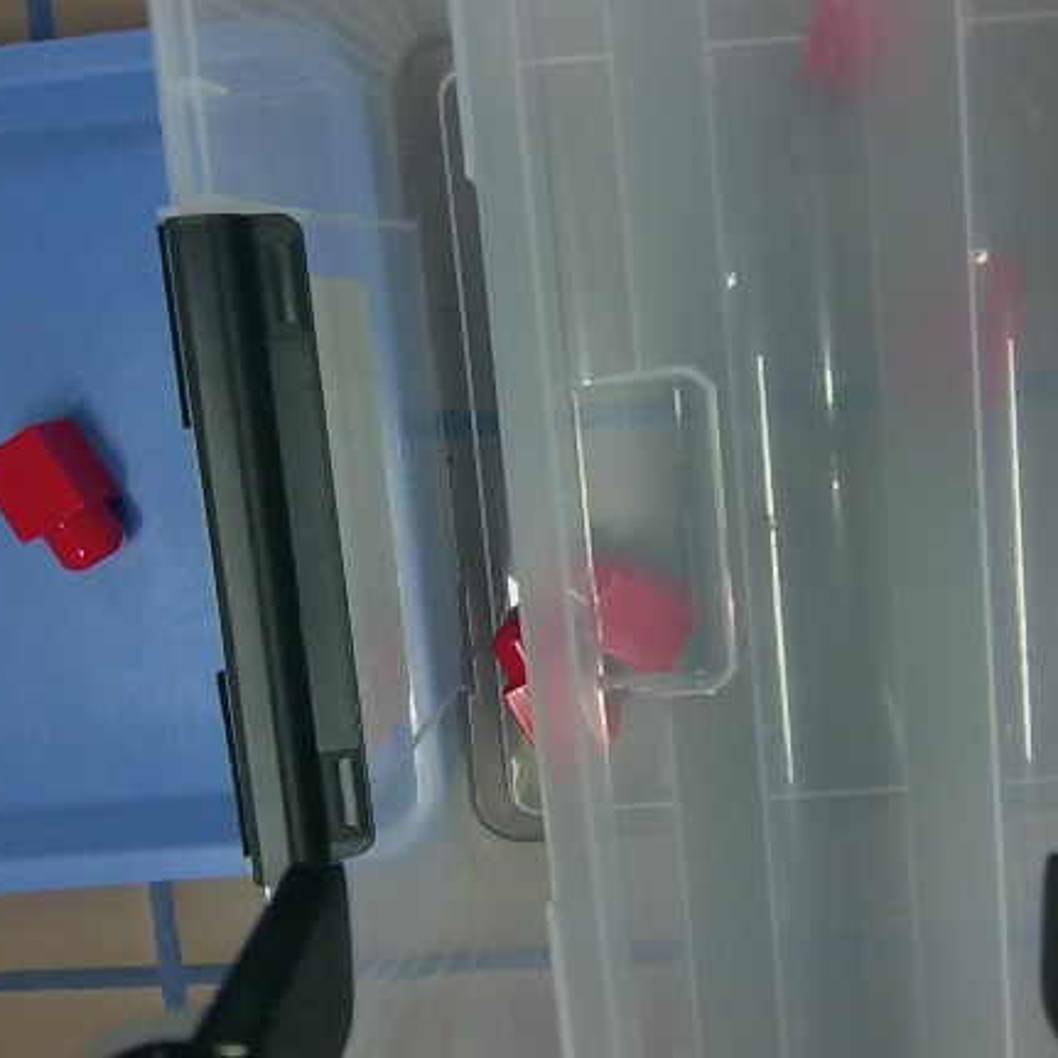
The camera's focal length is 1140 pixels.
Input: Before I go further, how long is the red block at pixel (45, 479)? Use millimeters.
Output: 57 mm.
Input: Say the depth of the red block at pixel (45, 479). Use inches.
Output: 17.4 in.
